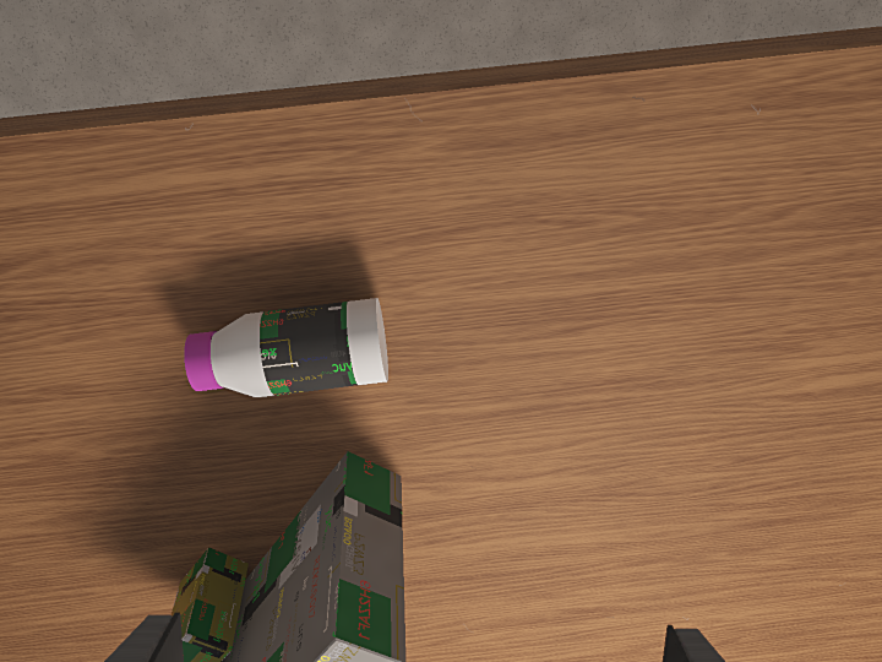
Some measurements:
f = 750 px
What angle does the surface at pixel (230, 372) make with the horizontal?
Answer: 27°
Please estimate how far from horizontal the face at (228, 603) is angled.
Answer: 90°
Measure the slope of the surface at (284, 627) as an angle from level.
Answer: 90°
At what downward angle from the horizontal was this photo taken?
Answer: 58°
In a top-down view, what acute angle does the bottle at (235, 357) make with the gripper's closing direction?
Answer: 8°
